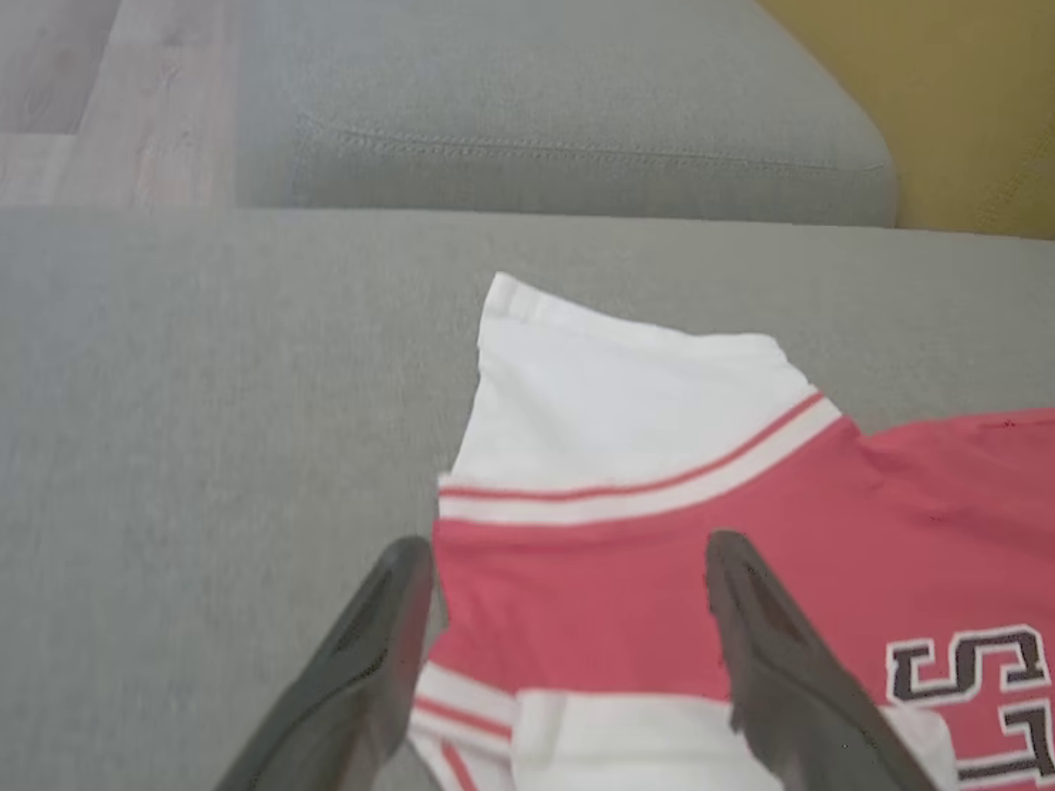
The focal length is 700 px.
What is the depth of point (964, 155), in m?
0.62
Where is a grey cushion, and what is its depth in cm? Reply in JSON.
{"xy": [511, 83], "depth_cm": 51.1}
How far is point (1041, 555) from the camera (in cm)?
27.2
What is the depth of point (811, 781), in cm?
7.1
